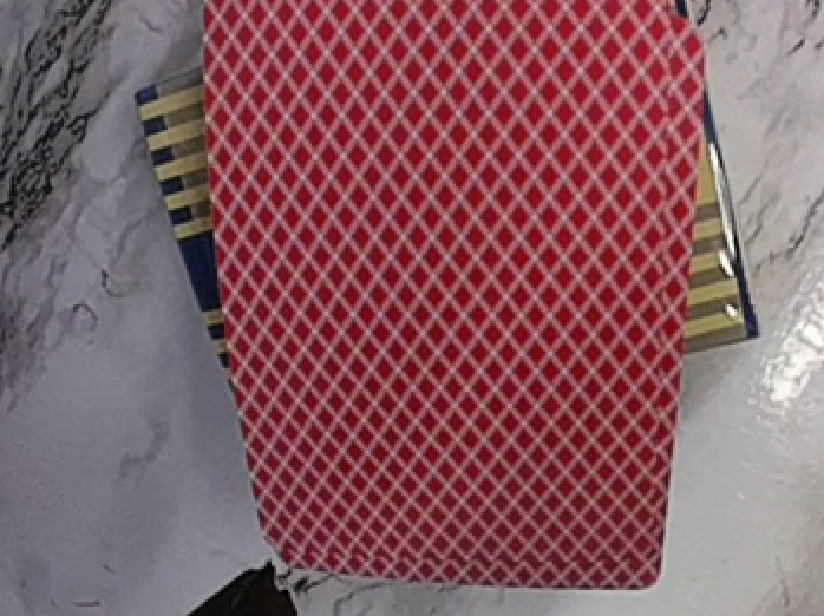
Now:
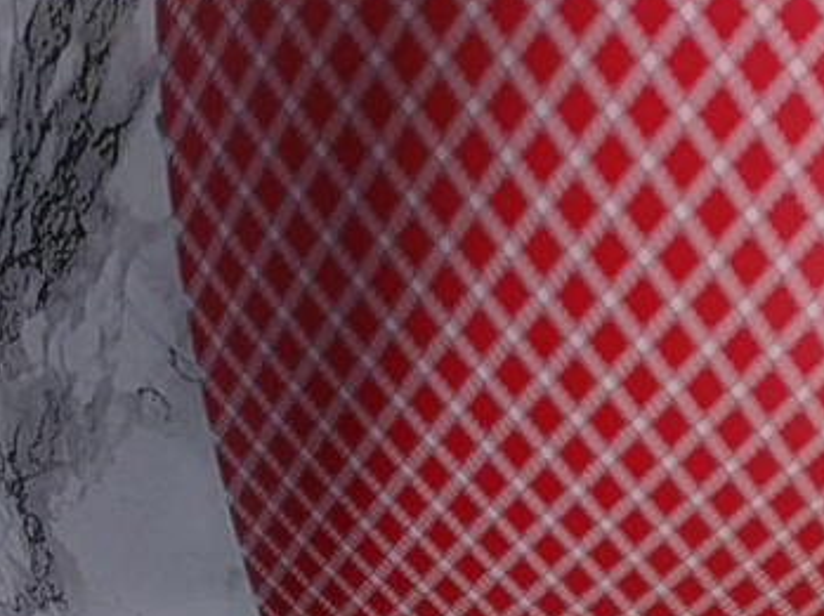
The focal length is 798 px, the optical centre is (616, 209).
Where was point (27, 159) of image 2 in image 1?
[14, 136]
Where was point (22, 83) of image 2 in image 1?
[19, 83]
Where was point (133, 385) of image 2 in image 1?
[70, 303]
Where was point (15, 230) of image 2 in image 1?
out of view
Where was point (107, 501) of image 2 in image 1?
[33, 407]
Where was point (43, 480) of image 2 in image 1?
out of view
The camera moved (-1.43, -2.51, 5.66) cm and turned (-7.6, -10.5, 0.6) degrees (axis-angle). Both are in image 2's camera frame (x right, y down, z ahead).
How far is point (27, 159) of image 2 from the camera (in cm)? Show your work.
In image 1: (14, 136)
Lens distortion: too large to triangulate
Estimated depth ≈ 9.1 cm
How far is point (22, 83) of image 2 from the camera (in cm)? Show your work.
In image 1: (19, 83)
Lens distortion: too large to triangulate
Estimated depth ≈ 8.7 cm
